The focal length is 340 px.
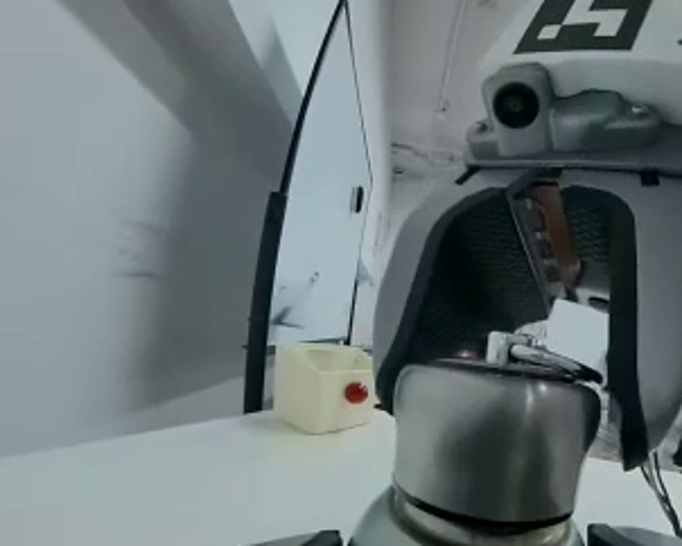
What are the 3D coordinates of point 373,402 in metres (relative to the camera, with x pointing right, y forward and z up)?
(0.040, 0.473, -0.186)

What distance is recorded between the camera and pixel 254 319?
0.728 m

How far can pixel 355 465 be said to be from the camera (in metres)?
0.322

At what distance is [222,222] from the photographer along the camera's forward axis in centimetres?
114.4

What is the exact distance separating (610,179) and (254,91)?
3.460 feet

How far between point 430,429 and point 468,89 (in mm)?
3966

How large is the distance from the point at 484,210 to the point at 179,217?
0.941 m

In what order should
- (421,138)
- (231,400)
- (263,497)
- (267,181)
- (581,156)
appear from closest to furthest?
(581,156)
(263,497)
(231,400)
(267,181)
(421,138)

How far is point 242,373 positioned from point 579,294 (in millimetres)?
1361

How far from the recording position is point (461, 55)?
2902 millimetres

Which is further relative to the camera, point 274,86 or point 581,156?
point 274,86

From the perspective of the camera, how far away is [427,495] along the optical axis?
0.227 feet

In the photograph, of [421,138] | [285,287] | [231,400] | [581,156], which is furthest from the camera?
[421,138]

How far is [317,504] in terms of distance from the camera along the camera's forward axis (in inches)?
9.43

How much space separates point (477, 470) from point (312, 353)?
1.428 feet

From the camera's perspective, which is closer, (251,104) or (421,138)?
(251,104)

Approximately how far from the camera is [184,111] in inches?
34.30

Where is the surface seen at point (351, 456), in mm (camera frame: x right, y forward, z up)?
(1, 346, -199)

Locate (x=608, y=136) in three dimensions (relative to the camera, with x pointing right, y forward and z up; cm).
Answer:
(9.0, 9.9, 5.6)

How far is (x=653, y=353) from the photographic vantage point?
57 mm

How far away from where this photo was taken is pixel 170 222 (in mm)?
899

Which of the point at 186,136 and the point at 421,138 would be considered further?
the point at 421,138

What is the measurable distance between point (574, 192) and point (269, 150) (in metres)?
1.340
